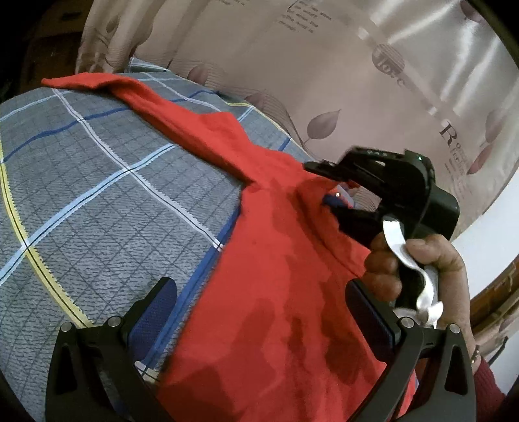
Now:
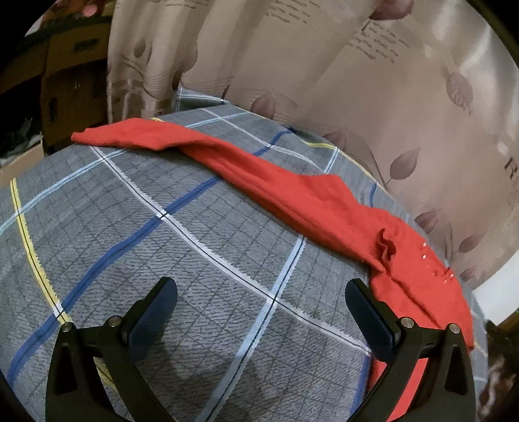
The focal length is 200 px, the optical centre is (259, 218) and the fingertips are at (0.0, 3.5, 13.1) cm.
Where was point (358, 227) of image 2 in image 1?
[243, 153]
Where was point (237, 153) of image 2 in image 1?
[144, 88]
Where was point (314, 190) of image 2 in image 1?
[207, 123]
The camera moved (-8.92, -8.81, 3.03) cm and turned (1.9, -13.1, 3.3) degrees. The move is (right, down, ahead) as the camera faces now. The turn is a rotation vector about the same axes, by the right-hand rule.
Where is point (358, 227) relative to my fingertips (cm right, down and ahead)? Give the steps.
Match in image 1: (243, 153)
Lens distortion: too large to triangulate
Depth by eye ~ 21.9 cm
Right of the camera ~ 11.8 cm
Down from the camera ~ 1.0 cm
Offset = (right, down, depth) - fingertips = (11.8, 1.0, 21.9) - (0.0, 3.5, 13.1) = (11.8, -2.5, 8.8) cm
Between the fingers? no
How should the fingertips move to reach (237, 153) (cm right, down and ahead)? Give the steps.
Match in image 1: (144, 88)
Lens distortion: too large to triangulate
Depth by eye ~ 18.9 cm
Right of the camera ~ -2.2 cm
Down from the camera ~ -6.5 cm
Offset = (right, down, depth) - fingertips = (-2.2, -6.5, 18.9) - (0.0, 3.5, 13.1) = (-2.2, -10.0, 5.8) cm
Between the fingers? no
